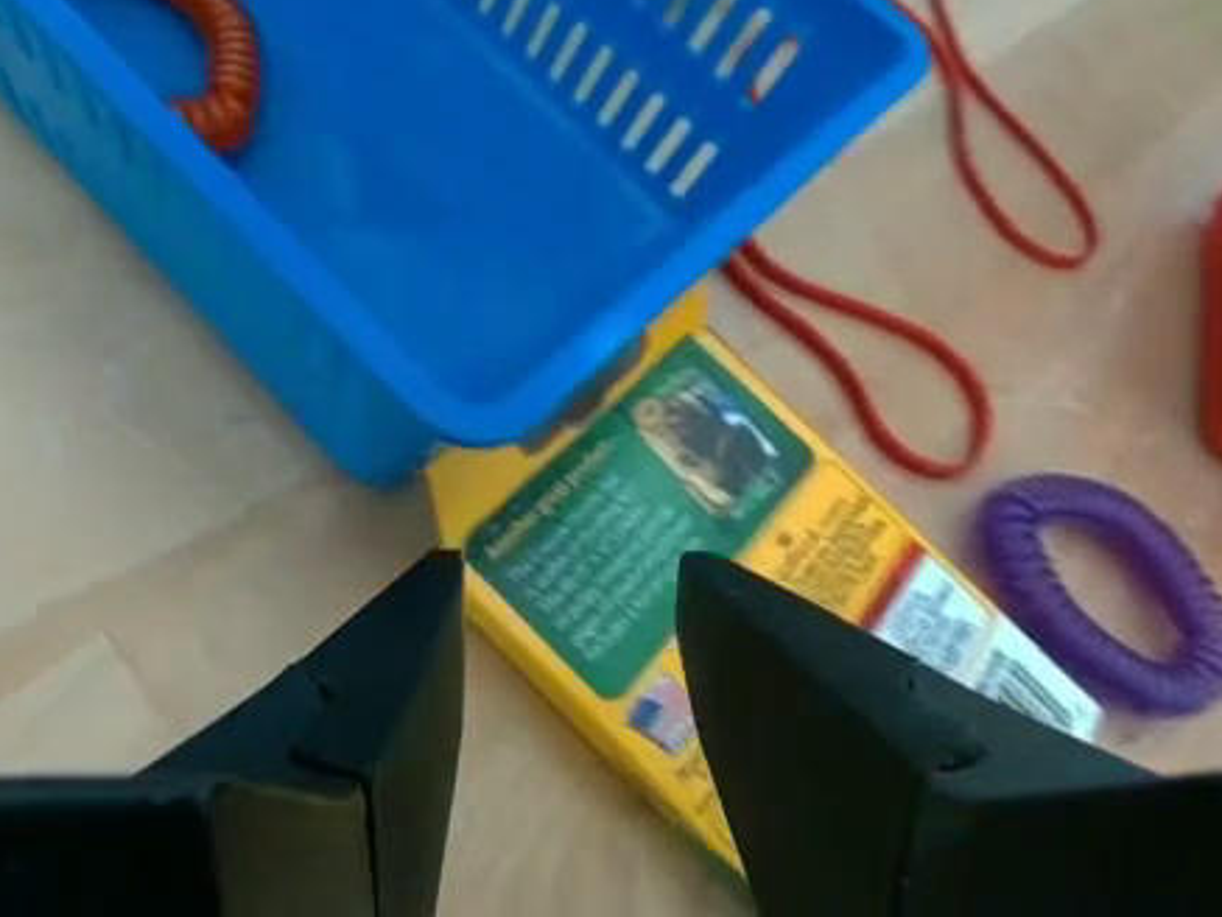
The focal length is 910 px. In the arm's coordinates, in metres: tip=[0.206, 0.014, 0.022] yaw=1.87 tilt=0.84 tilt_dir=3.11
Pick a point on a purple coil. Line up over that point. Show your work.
Purple coil: at (1114, 577)
Going straight down, the gripper lands at: (503, 623)
Gap right in the picture ≈ 0.134 m
Gap up in the picture ≈ 0.018 m
Picture right, in the arm's axes = (cos(yaw), sin(yaw)) = (cos(1.87), sin(1.87)) = (-0.295, 0.956)
Picture up, in the arm's axes = (-sin(yaw), cos(yaw)) = (-0.956, -0.295)
Move = gap right * picture right + gap up * picture up = 0.134 * (-0.295, 0.956) + 0.018 * (-0.956, -0.295) = (-0.057, 0.123) m
Goal = tip + move = (0.206, 0.014) + (-0.057, 0.123) = (0.149, 0.137) m
Distance to move = sqrt((-0.057)^2 + 0.123^2) = 0.136 m
Lined up before moving (within 0.02 m)? 0.136 >= 0.02, so no
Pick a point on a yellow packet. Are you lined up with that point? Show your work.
Yellow packet: at (602, 532)
Going straight down, the gripper lands at: (503, 623)
Gap right in the picture ≈ 0.016 m
Gap up in the picture ≈ 0.015 m
Picture right, in the arm's axes = (cos(yaw), sin(yaw)) = (cos(1.87), sin(1.87)) = (-0.295, 0.956)
Picture up, in the arm's axes = (-sin(yaw), cos(yaw)) = (-0.956, -0.295)
Move = gap right * picture right + gap up * picture up = 0.016 * (-0.295, 0.956) + 0.015 * (-0.956, -0.295) = (-0.019, 0.011) m
Goal = tip + move = (0.206, 0.014) + (-0.019, 0.011) = (0.187, 0.025) m
Distance to move = sqrt((-0.019)^2 + 0.011^2) = 0.022 m
Lined up (within 0.02 m)? 0.022 >= 0.02, so no
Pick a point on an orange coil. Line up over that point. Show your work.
Orange coil: at (163, 15)
Going straight down, the gripper lands at: (503, 623)
Gap right in the picture ≈ -0.063 m
Gap up in the picture ≈ 0.114 m
Picture right, in the arm's axes = (cos(yaw), sin(yaw)) = (cos(1.87), sin(1.87)) = (-0.295, 0.956)
Picture up, in the arm's axes = (-sin(yaw), cos(yaw)) = (-0.956, -0.295)
Move = gap right * picture right + gap up * picture up = -0.063 * (-0.295, 0.956) + 0.114 * (-0.956, -0.295) = (-0.090, -0.094) m
Goal = tip + move = (0.206, 0.014) + (-0.090, -0.094) = (0.116, -0.080) m
Distance to move = sqrt((-0.090)^2 + (-0.094)^2) = 0.130 m
Lined up before moving (within 0.02 m)? 0.130 >= 0.02, so no
